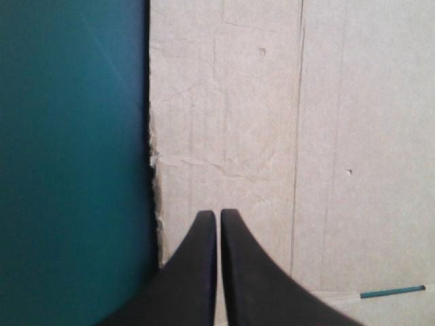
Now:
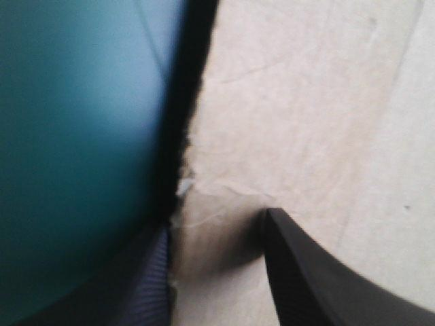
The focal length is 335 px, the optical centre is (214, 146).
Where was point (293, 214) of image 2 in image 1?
[238, 177]
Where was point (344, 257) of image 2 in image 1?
[301, 210]
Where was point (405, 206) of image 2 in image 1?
[349, 170]
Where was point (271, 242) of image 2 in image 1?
on the gripper
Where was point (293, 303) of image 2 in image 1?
on the gripper
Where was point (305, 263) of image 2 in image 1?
on the gripper
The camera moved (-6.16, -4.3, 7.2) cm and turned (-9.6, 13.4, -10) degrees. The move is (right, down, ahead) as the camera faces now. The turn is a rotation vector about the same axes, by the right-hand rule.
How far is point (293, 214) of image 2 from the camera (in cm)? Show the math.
Same point in image 1: (238, 177)
Lens distortion: small
Corrected for the turn = (238, 177) rotated by (9.6, -13.4, 10) degrees = (158, 118)
Parallax in x = 158 - 293 = -135 px
Pixels from centre = 158 - 214 = -56 px
Depth = (focal length * move right - pixels from centre * move ahead) / parallax = (335 * (-6.16) - (-56) * 7.2) / (-135) = (-2063.6 - (-403.2)) / (-135) = -1660.4 / (-135) = 12.3 cm
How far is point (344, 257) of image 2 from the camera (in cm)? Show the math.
Same point in image 1: (301, 210)
Lens distortion: small
Corrected for the turn = (301, 210) rotated by (9.6, -13.4, 10) degrees = (213, 159)
Parallax in x = 213 - 344 = -131 px
Pixels from centre = 213 - 214 = -1 px
Depth = (focal length * move right - pixels from centre * move ahead) / parallax = (335 * (-6.16) - (-1) * 7.2) / (-131) = (-2063.6 - (-7.2)) / (-131) = -2056.4 / (-131) = 15.7 cm
